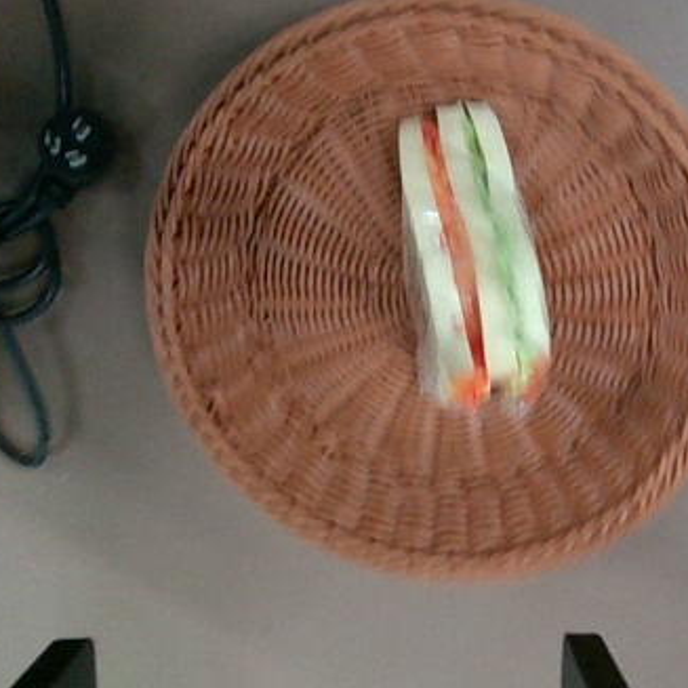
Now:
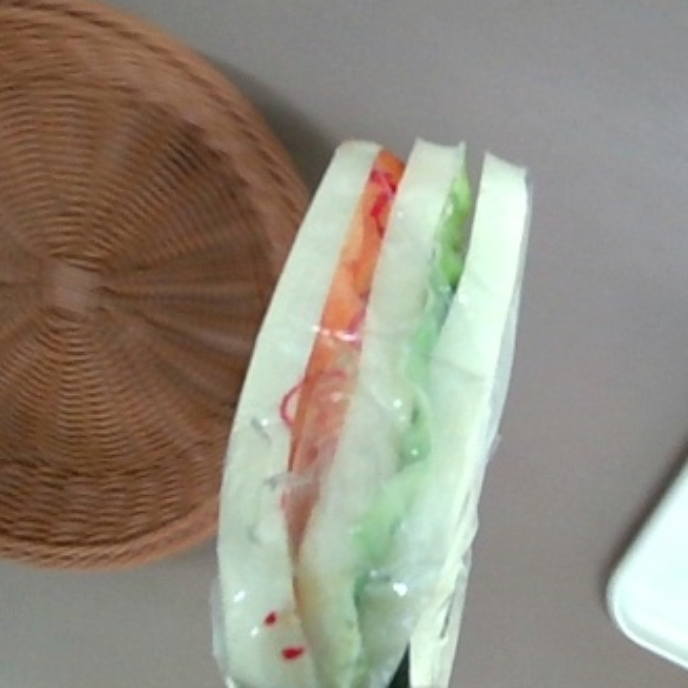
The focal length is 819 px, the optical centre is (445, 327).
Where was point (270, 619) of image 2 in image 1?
moved
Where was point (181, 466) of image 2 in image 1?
[523, 480]
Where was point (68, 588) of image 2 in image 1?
[365, 578]
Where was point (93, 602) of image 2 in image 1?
[388, 594]
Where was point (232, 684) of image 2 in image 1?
on the gripper
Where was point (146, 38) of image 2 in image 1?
[610, 64]
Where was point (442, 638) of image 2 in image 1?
moved
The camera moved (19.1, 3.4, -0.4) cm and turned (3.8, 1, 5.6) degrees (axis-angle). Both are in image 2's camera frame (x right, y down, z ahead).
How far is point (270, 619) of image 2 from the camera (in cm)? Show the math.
Match in image 1: it moved, so can't triangulate
Depth by eye: about 12.7 cm
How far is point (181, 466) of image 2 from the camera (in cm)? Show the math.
Match in image 1: (523, 480)
Lens distortion: small
Without the rotation = (523, 480) rotated by (-3.8, -1, -5.6) degrees = (527, 529)
Parallax in x = 527 - 181 = 346 px
Pixels from centre = 527 - 445 = 82 px
Depth = (focal length * move right - pixels from centre * move ahead) / parallax = (819 * 19.1 - 82 * (-0.4)) / 346 = (15642.9 - (-32.8)) / 346 = 15675.7 / 346 = 45.3 cm
